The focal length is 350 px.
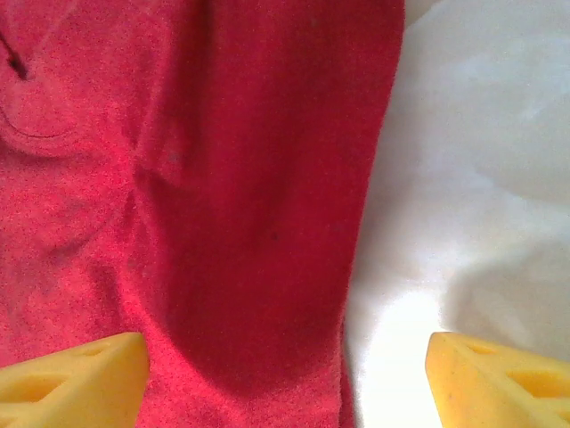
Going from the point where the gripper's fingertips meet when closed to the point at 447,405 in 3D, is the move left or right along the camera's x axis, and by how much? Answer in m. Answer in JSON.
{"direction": "right", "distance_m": 0.039}

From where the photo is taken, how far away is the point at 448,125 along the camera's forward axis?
0.095m

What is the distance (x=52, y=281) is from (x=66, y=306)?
16 millimetres

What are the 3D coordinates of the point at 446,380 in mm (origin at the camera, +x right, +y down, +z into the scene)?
(39, 39, 84)

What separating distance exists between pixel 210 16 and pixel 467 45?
8.6 cm

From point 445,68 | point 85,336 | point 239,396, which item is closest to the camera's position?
point 445,68

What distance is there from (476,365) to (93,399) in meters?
0.078

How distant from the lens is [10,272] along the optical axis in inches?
7.44

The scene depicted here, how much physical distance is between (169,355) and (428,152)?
119mm

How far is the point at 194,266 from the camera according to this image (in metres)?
0.134

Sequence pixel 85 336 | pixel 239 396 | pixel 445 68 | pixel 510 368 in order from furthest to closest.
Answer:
1. pixel 85 336
2. pixel 239 396
3. pixel 445 68
4. pixel 510 368

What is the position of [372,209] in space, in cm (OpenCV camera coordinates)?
(2.7, -0.3, 10.9)

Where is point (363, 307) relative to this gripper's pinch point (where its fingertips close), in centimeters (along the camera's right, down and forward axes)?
(2.5, -0.6, 2.1)

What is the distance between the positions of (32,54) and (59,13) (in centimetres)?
2.7

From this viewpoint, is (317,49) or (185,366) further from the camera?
(185,366)

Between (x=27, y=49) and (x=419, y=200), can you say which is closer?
(x=419, y=200)

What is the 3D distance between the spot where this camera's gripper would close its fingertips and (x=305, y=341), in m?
0.029

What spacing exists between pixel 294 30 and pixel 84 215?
12.8 centimetres

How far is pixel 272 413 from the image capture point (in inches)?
4.93

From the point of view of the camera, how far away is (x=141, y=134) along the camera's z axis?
14.0 cm

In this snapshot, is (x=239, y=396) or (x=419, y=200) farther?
(x=239, y=396)

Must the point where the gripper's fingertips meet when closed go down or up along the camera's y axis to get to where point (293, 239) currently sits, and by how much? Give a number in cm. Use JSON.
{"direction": "up", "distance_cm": 2.8}

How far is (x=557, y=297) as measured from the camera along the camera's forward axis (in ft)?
0.285

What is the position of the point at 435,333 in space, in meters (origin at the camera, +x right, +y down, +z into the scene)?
(0.039, 0.030, 0.090)

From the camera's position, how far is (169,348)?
0.136 metres

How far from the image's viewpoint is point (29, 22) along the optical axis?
0.169 metres

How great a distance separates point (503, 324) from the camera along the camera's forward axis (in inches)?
3.70
